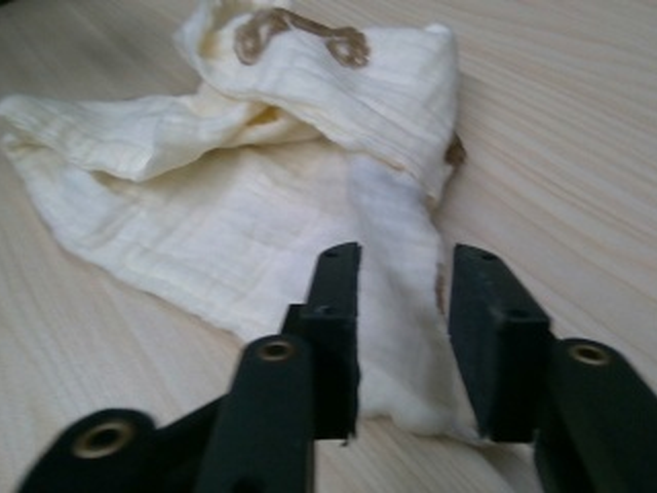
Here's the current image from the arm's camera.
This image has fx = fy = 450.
Prompt: How far back from the lens is the point at (72, 411)? Tell me briefly.
Response: Roughly 16.1 centimeters from the viewpoint.

Prompt: How far back from the lens is the cloth near (265, 196)? Tell me briefly.
Response: Roughly 20.0 centimeters from the viewpoint.

Prompt: How far back from the lens is the point at (315, 239)? Tell me briefly.
Response: Roughly 18.3 centimeters from the viewpoint.

Prompt: How far back from the lens is the point at (571, 101)? Tell me briefly.
Response: Roughly 20.4 centimeters from the viewpoint.

Prompt: How far back from the lens is the point at (15, 118)? Tell me briefly.
Response: Roughly 21.0 centimeters from the viewpoint.

Prompt: How far back from the lens is the point at (128, 331)? Tell me briefly.
Response: Roughly 17.5 centimeters from the viewpoint.

Prompt: What is the direct line distance between the cloth near (265, 196) and the point at (15, 118)? Tell me briefly.
Response: Somewhere around 11.9 centimeters.

Prompt: Please tell me the depth of the point at (282, 399) as seen from the camera. Answer in a sentence.
Response: I'd say 5.9 centimeters.

